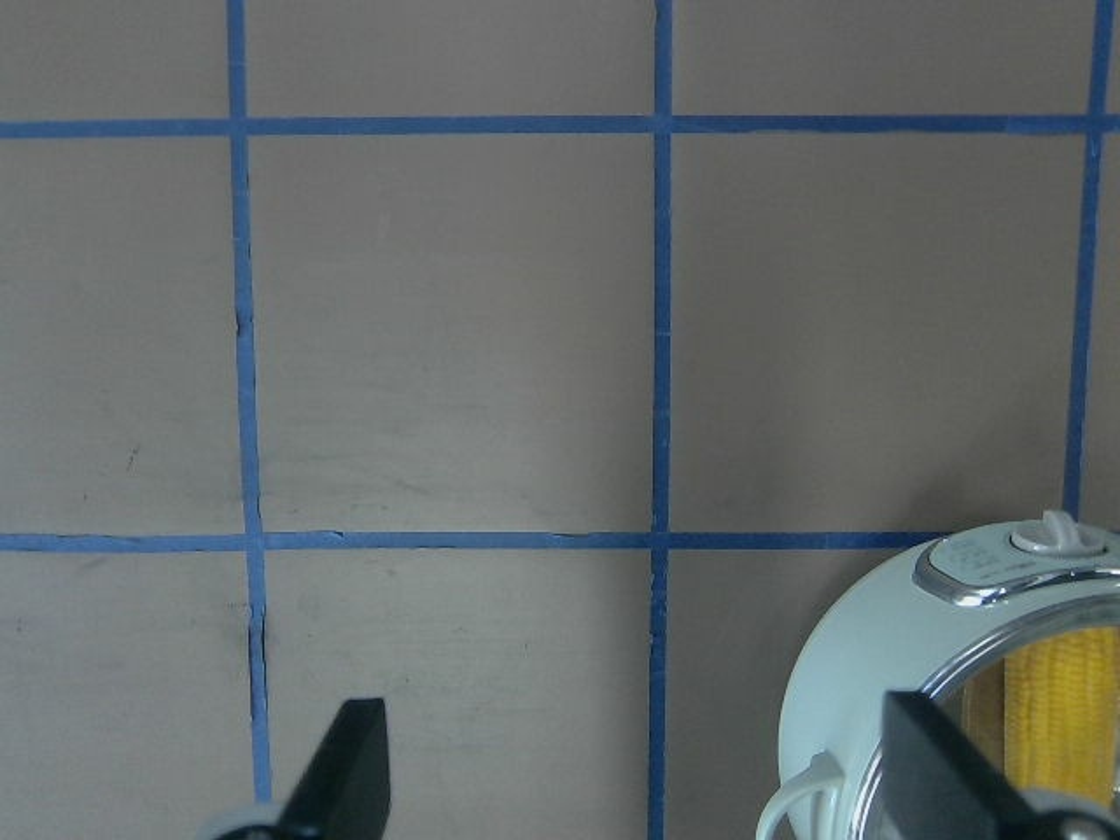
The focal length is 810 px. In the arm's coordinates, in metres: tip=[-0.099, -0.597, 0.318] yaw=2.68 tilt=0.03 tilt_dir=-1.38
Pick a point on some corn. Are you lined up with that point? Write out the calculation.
Corn: at (1059, 681)
Spot straight below the gripper: (596, 477)
Gap right in the picture ≈ 0.220 m
Gap up in the picture ≈ -0.088 m
Picture right, in the arm's axes = (cos(yaw), sin(yaw)) = (cos(2.68), sin(2.68)) = (-0.895, 0.445)
Picture up, in the arm's axes = (-sin(yaw), cos(yaw)) = (-0.445, -0.895)
Move = gap right · picture right + gap up · picture up = 0.220 · (-0.895, 0.445) + (-0.088) · (-0.445, -0.895) = (-0.158, 0.177) m
Goal = tip + move = (-0.099, -0.597) + (-0.158, 0.177) = (-0.257, -0.420) m
Distance to move = √((-0.158)² + 0.177²) = 0.237 m
Lined up (within 0.02 m)? 0.237 ≥ 0.02, so no
